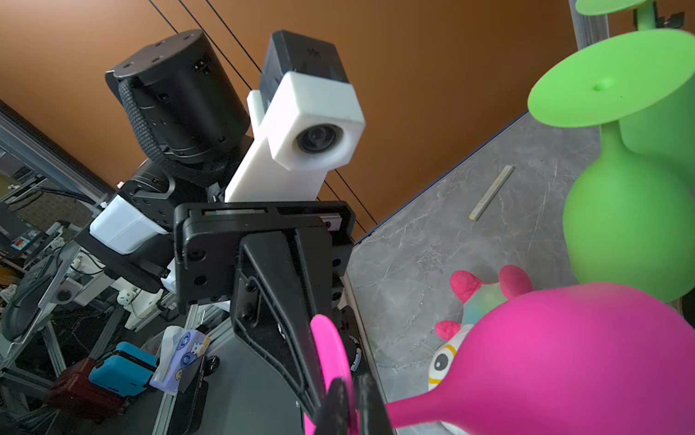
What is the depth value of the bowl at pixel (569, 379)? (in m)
0.116 m

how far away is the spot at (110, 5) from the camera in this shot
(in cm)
50.4 cm

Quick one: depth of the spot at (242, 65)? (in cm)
58.0 cm

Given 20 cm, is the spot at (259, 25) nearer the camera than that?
No

